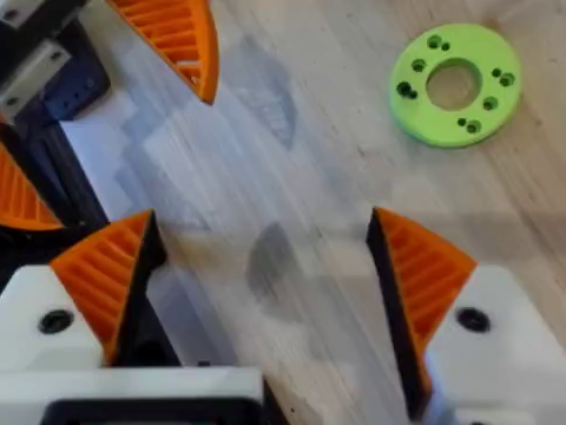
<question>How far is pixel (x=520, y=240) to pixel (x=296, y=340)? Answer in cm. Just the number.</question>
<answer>19.4</answer>
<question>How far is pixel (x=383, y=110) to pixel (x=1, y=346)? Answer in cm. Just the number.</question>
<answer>30.4</answer>
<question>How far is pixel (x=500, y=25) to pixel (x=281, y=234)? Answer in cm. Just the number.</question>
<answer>23.2</answer>
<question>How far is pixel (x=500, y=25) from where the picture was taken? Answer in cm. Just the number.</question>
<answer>32.8</answer>
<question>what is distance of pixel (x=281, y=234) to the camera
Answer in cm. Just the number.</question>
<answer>37.5</answer>
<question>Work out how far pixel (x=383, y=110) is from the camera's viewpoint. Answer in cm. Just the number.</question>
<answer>35.0</answer>
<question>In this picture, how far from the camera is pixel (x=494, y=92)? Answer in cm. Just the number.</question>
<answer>31.4</answer>
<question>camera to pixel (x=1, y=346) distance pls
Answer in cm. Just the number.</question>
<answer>12.9</answer>
